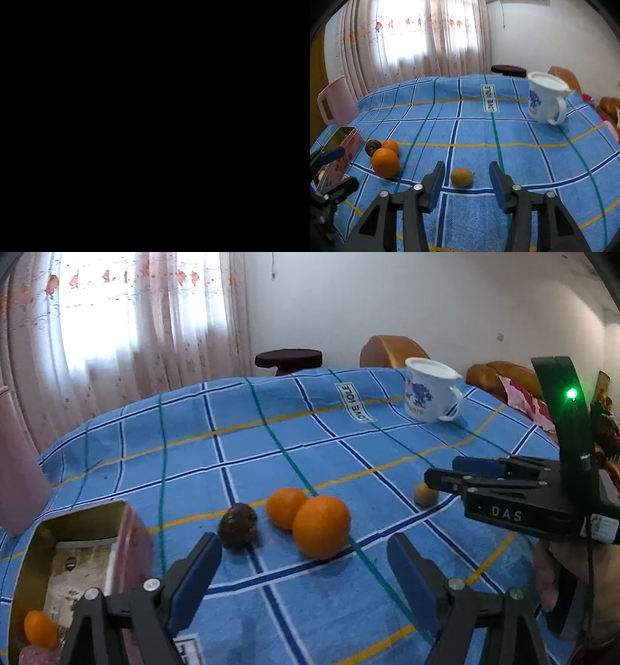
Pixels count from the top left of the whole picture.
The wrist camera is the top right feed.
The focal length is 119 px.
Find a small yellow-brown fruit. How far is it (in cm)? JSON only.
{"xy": [461, 177], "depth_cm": 13.5}
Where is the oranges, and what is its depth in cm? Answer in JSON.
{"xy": [385, 162], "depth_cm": 13.6}
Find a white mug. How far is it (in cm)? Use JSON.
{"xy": [545, 101], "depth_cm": 19.2}
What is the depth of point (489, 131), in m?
0.219
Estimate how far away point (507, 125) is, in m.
0.230
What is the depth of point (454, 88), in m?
0.313
